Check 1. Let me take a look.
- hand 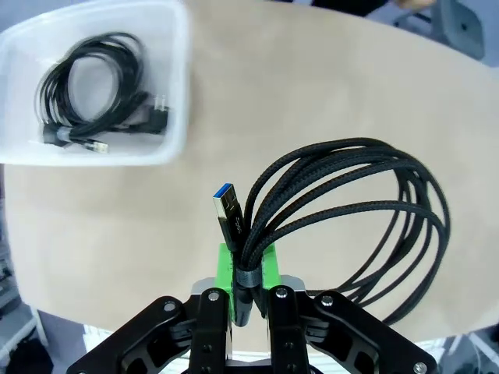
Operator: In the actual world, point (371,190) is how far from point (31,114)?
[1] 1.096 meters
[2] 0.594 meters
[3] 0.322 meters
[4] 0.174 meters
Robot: 2
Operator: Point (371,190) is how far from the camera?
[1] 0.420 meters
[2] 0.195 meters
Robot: 1
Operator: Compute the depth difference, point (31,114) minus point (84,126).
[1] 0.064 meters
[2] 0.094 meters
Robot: 1
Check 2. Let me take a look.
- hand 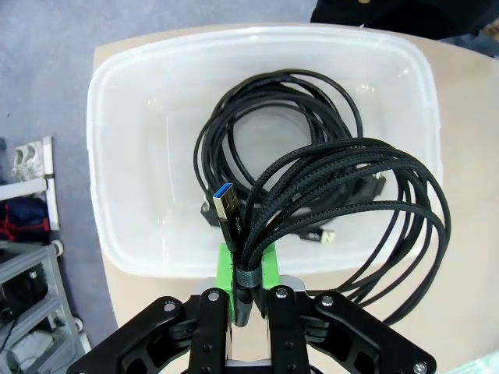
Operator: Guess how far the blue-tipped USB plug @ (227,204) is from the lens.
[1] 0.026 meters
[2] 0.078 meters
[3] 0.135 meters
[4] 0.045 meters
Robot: 3
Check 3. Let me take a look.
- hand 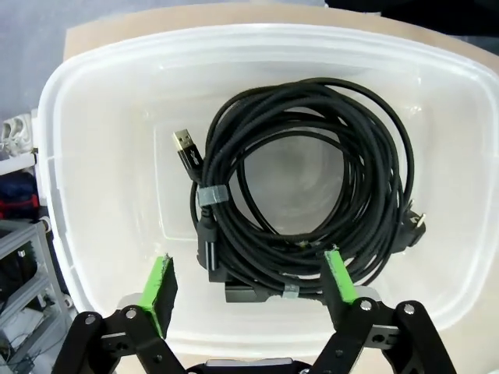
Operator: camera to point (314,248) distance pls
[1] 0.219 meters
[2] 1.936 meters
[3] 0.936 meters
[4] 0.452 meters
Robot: 1
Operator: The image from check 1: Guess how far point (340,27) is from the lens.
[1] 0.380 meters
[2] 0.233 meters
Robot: 1
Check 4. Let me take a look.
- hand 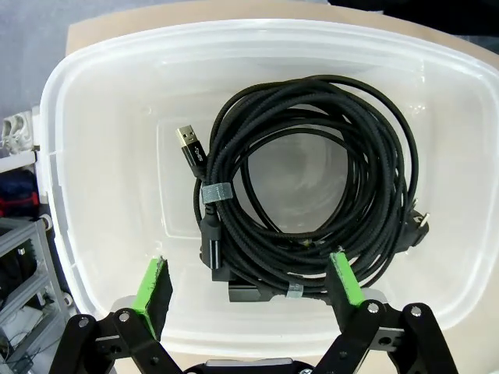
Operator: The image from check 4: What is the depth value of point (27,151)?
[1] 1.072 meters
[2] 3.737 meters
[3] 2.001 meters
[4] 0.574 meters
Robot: 1
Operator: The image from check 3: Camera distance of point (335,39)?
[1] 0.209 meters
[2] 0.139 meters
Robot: 2
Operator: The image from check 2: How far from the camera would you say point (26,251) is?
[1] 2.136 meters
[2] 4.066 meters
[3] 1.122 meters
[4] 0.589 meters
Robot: 3
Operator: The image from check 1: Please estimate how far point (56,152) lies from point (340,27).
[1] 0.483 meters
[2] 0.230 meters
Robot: 1
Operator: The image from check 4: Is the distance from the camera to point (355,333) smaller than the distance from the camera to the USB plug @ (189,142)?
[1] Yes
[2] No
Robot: 1
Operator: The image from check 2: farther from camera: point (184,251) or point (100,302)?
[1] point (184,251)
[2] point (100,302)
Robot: 2
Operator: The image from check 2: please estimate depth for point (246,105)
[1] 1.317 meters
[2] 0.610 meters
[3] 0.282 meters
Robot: 3
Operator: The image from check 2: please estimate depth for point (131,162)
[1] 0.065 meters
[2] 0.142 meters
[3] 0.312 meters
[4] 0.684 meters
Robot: 3
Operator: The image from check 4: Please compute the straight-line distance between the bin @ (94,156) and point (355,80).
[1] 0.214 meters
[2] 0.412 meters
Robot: 1
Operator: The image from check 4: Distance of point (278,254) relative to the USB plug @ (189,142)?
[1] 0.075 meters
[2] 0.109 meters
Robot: 2
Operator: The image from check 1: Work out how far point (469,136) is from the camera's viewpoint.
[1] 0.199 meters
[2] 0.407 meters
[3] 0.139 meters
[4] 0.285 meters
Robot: 2
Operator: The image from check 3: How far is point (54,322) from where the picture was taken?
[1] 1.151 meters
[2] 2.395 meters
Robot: 1
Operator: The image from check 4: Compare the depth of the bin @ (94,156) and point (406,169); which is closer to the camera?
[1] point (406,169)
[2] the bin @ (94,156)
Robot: 2
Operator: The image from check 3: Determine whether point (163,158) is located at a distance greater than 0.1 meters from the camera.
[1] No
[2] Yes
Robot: 2
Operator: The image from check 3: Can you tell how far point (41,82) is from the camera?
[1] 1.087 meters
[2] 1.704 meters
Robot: 1
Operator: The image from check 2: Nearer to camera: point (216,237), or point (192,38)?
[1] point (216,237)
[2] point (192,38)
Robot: 2
